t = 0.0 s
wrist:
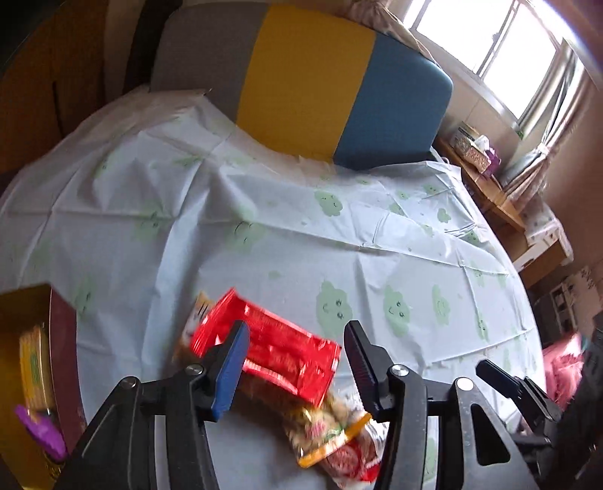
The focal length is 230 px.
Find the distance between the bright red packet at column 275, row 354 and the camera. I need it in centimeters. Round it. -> ~17cm
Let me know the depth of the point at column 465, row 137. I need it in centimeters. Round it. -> ~78cm
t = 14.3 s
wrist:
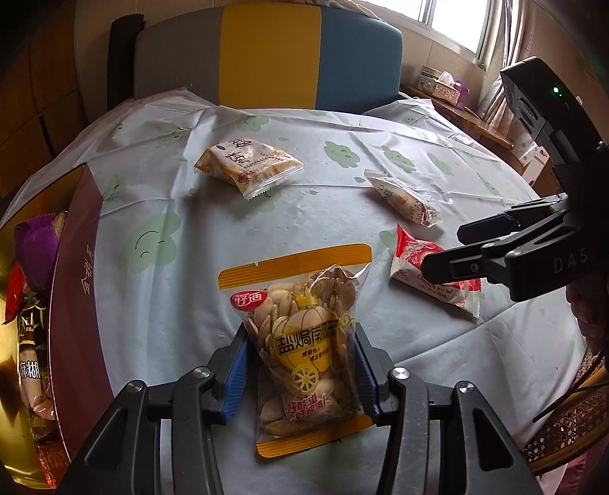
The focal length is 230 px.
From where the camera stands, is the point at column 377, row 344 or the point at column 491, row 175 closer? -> the point at column 377, row 344
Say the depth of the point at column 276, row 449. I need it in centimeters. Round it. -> ~9cm
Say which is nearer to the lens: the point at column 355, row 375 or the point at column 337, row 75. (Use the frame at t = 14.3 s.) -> the point at column 355, row 375
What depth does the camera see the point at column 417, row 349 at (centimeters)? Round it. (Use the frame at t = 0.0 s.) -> ~25cm
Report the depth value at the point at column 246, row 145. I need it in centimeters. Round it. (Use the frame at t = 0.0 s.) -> ~59cm
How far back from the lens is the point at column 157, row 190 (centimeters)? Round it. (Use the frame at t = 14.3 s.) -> ~19cm
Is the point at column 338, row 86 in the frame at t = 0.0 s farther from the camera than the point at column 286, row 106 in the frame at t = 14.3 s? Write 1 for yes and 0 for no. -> 0
